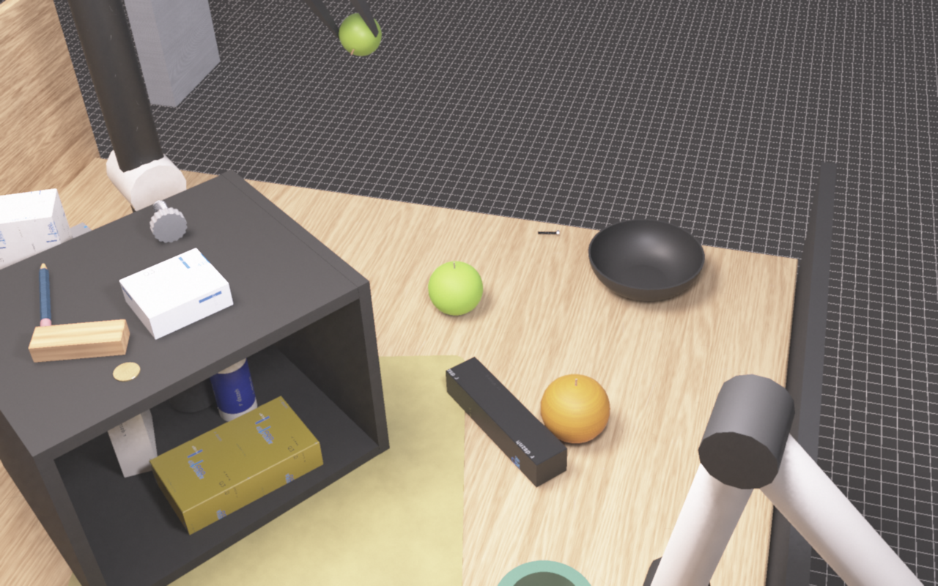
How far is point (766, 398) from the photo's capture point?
787 mm

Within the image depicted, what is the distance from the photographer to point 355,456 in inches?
50.36

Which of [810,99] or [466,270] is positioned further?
[810,99]

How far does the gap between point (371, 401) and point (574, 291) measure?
40.5cm

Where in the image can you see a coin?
(126, 372)

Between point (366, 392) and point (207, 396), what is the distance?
22.2 cm

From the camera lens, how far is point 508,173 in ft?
10.49

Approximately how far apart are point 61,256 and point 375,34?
65.1 centimetres

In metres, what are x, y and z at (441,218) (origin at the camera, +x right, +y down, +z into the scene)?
(-0.043, -0.115, 1.671)

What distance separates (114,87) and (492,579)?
0.82m

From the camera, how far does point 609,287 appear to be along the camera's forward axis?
4.851 feet

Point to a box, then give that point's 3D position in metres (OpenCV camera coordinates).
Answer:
(176, 293), at (-0.296, 0.000, 1.088)

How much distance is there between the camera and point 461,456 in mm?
1293

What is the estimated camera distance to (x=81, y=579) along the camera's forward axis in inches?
44.45

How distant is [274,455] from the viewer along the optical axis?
1232 mm

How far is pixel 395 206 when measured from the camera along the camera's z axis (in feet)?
5.58

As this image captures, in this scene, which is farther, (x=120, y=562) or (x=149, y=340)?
(x=120, y=562)

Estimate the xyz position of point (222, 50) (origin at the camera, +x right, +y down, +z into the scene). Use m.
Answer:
(-0.886, -0.873, 3.873)
